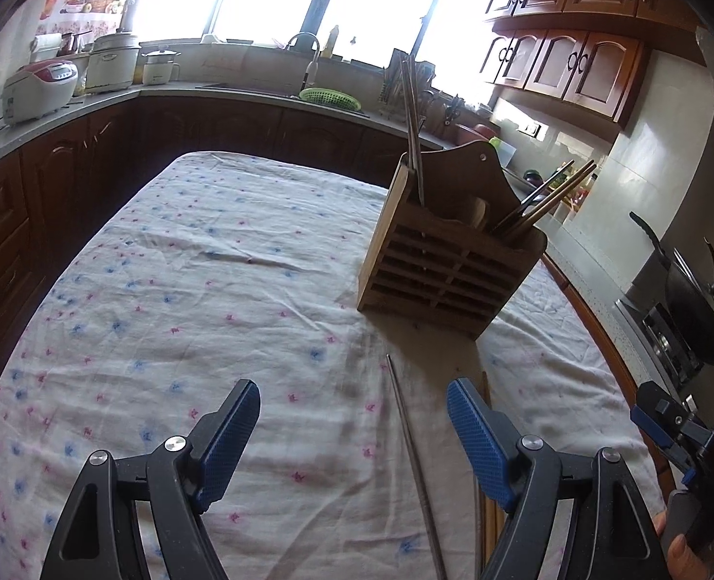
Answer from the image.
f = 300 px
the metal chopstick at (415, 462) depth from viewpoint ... 18 centimetres
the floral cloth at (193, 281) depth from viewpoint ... 24 centimetres
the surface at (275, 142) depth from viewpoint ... 114 centimetres
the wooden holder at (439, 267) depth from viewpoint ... 25 centimetres
